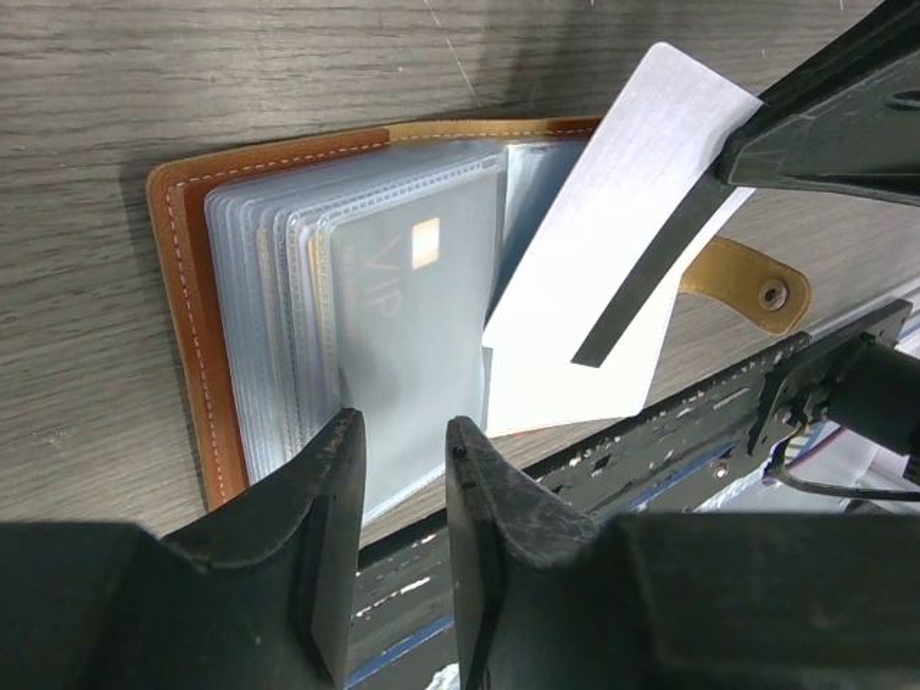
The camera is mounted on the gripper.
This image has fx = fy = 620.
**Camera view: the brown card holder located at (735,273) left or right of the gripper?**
right

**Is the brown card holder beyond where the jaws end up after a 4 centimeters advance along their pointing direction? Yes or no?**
yes

